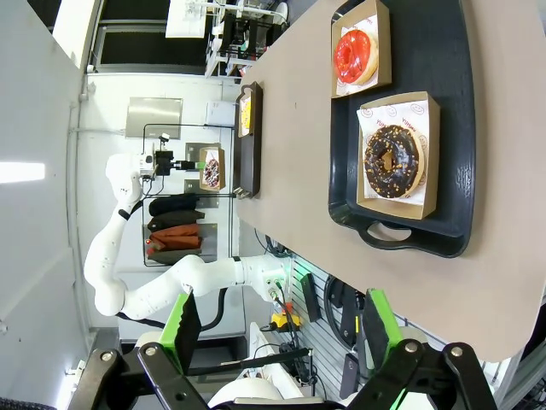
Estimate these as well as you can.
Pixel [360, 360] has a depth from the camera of 0.7 m.
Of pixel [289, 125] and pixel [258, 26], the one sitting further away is pixel [258, 26].
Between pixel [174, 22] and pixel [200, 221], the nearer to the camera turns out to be pixel [174, 22].
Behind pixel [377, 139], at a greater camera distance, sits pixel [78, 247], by 3.7 m.
